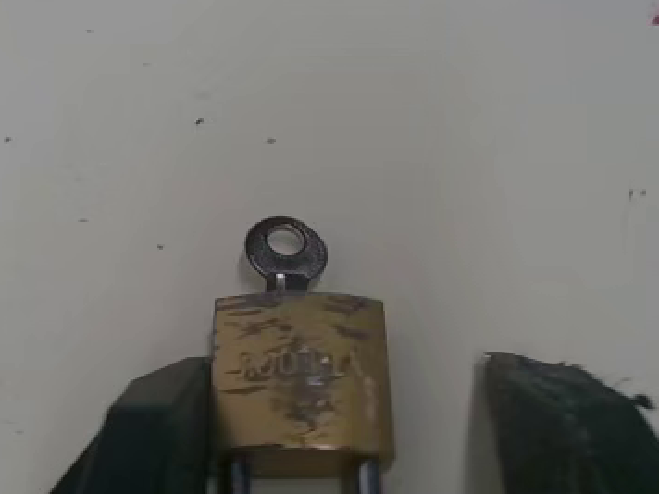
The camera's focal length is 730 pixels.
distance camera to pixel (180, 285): 11.2cm
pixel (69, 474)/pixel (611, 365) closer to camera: Pixel (69, 474)
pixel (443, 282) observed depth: 11.1cm
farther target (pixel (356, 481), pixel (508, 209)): Pixel (508, 209)
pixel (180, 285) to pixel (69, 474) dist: 4.0cm
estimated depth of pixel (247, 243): 10.8cm
